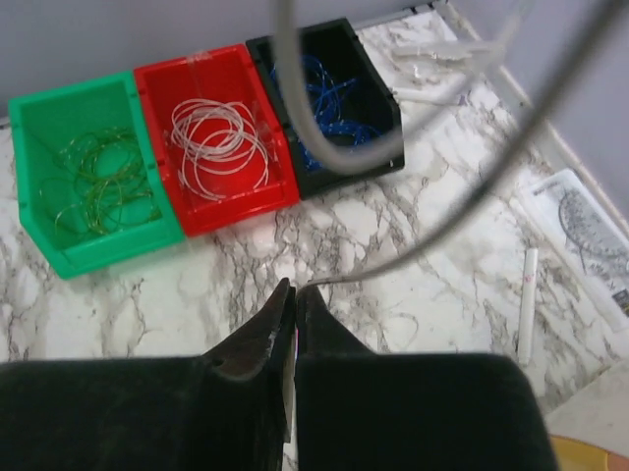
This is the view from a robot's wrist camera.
Operator: Estimate depth: the spot at pixel column 333, row 224.
(1) 15.9 centimetres
(2) 69.1 centimetres
(3) 26.0 centimetres
(4) 42.4 centimetres
Robot: (4) 42.4 centimetres
Operator: Estimate depth: the spot at pixel column 247, row 334.
(1) 9.2 centimetres
(2) 4.5 centimetres
Robot: (1) 9.2 centimetres
Operator: Estimate depth: the spot at pixel column 234, row 205.
(1) 66.0 centimetres
(2) 113.9 centimetres
(3) 22.2 centimetres
(4) 38.3 centimetres
Robot: (4) 38.3 centimetres
Operator: Estimate depth: the spot at pixel column 333, row 132.
(1) 21.6 centimetres
(2) 4.7 centimetres
(3) 10.1 centimetres
(4) 46.2 centimetres
Robot: (4) 46.2 centimetres
